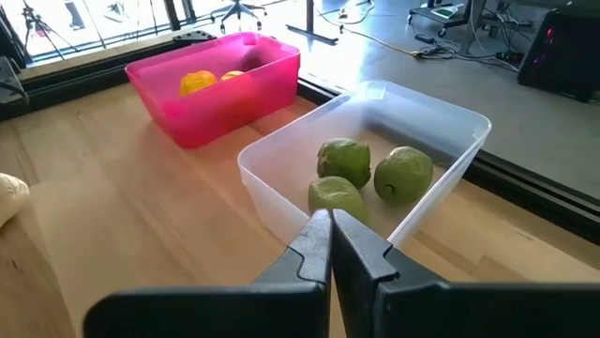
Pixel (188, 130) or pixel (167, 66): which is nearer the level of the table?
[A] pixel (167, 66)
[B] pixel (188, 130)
B

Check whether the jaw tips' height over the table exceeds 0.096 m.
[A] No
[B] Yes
B

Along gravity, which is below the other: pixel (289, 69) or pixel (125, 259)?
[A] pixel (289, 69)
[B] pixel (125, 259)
B

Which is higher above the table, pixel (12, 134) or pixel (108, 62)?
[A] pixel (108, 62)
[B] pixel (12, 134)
A

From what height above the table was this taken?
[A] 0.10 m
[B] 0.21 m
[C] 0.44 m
B

